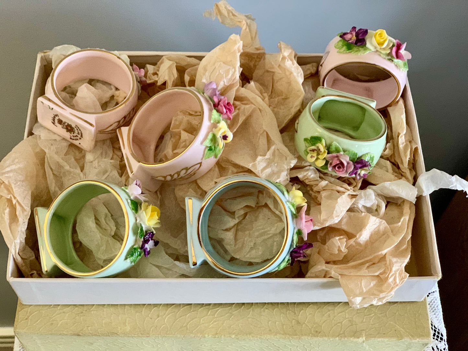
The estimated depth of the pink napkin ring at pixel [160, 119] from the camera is 0.346 metres.
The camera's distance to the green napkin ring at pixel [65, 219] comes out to 0.327 metres.
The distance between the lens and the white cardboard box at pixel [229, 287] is 0.306 metres.
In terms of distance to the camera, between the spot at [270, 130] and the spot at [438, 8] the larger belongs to the spot at [438, 8].
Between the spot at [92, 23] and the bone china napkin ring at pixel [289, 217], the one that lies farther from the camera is the spot at [92, 23].
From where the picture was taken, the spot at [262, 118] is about 0.338 metres away.
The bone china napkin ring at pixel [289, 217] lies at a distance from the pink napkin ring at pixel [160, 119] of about 0.096 metres.
